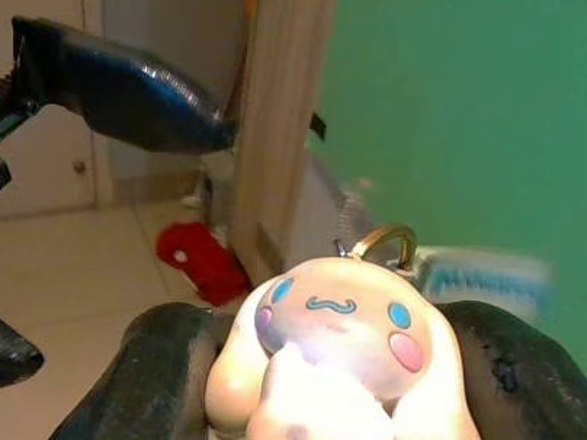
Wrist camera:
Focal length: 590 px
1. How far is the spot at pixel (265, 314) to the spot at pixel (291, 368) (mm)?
12 mm
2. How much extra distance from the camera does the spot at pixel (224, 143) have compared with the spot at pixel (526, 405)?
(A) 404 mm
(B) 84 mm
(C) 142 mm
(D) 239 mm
(B)
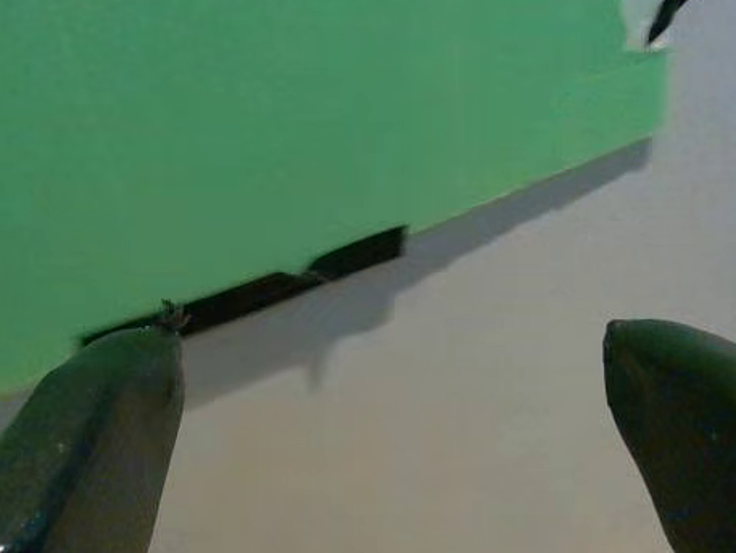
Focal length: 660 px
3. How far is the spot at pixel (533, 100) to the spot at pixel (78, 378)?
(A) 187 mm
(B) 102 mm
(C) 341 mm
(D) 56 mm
(C)
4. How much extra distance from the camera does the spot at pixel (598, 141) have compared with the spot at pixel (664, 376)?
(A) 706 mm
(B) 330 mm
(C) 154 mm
(B)
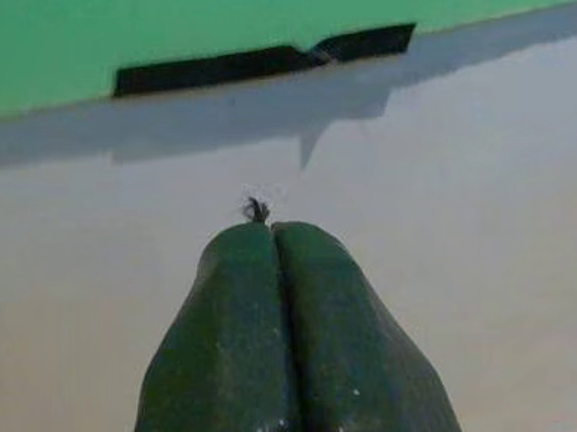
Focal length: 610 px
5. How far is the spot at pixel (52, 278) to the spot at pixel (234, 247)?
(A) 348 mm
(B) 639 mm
(A)
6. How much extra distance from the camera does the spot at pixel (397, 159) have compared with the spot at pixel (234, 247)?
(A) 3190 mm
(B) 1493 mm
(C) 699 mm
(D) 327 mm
(D)
